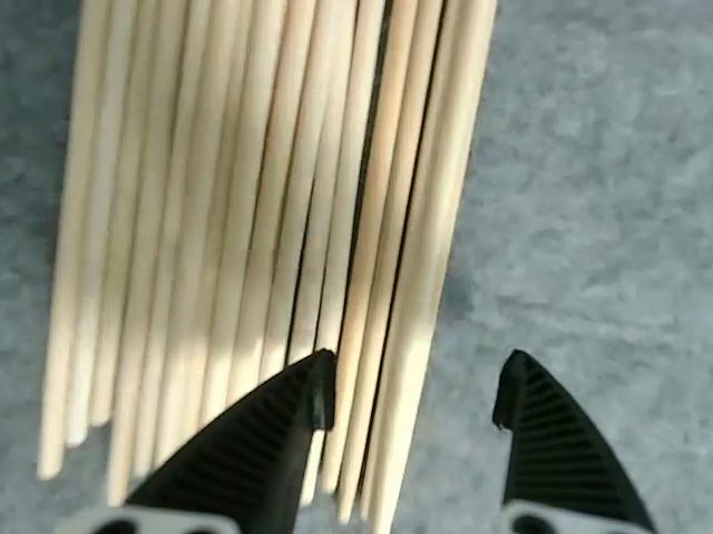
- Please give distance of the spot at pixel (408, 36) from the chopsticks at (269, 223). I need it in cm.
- Around 6 cm.
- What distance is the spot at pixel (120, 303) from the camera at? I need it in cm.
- Around 12 cm.
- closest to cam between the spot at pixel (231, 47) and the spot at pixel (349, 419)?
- The spot at pixel (231, 47).
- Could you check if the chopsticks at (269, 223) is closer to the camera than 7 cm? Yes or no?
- No.
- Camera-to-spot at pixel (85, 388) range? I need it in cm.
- Around 12 cm.
